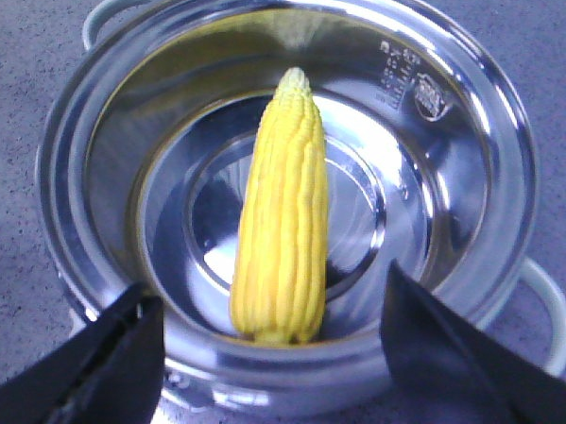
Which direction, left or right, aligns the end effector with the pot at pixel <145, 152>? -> left
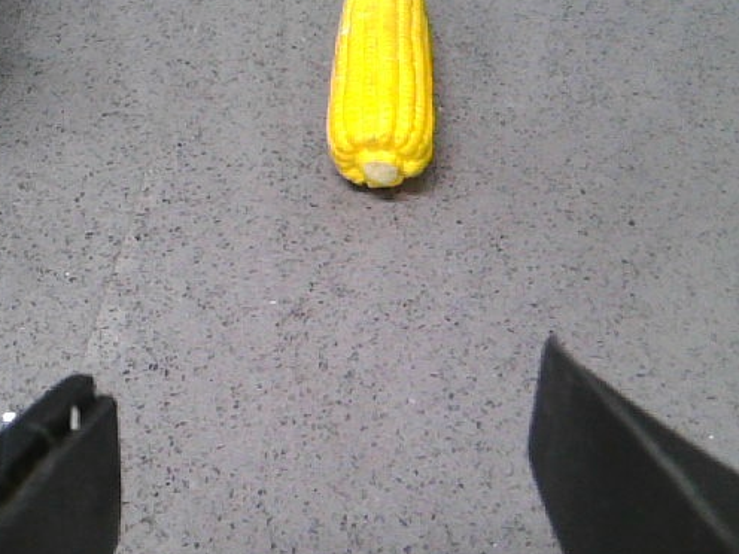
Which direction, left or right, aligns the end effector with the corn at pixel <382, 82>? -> right
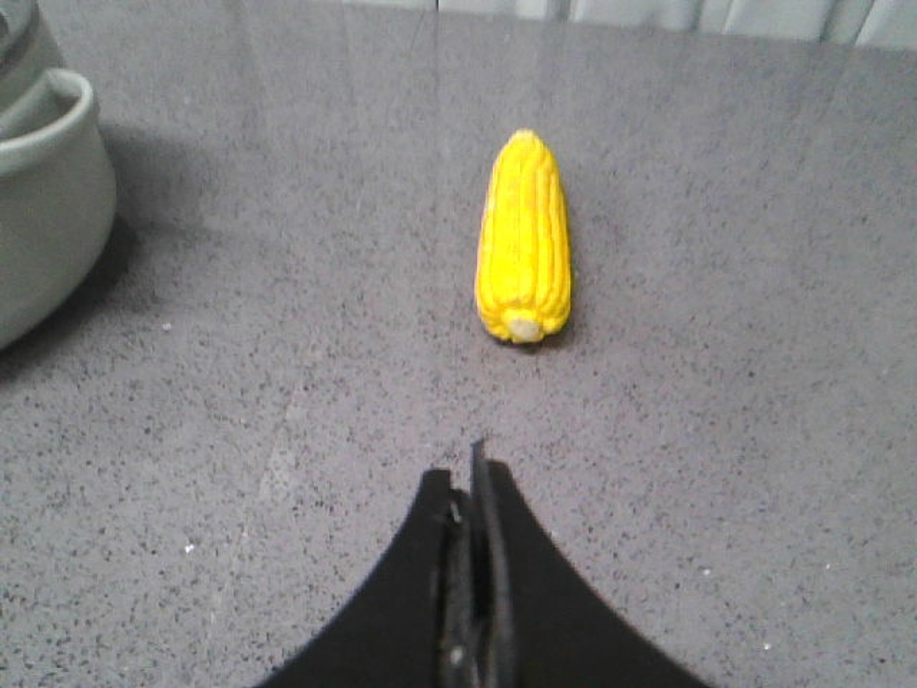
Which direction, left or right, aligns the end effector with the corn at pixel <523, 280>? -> right
